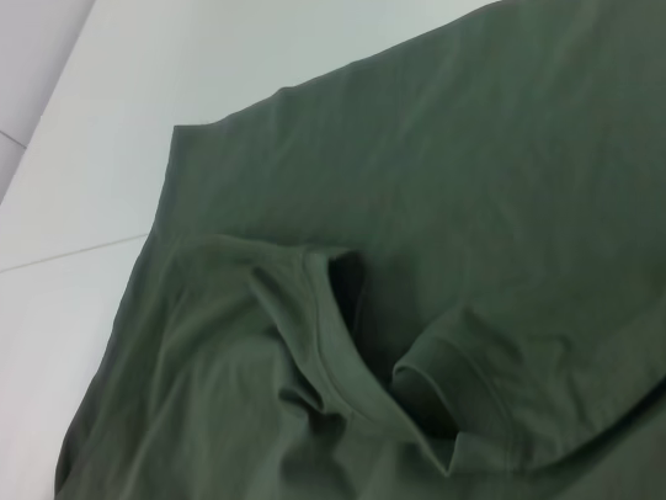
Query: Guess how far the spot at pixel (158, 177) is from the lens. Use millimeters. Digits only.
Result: 703
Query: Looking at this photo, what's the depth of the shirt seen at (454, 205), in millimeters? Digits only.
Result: 430
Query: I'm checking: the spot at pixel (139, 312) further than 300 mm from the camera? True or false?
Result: true
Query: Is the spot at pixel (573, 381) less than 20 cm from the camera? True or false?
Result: false
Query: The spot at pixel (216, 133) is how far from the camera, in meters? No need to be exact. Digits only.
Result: 0.67
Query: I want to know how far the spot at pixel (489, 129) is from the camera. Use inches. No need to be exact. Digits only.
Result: 17
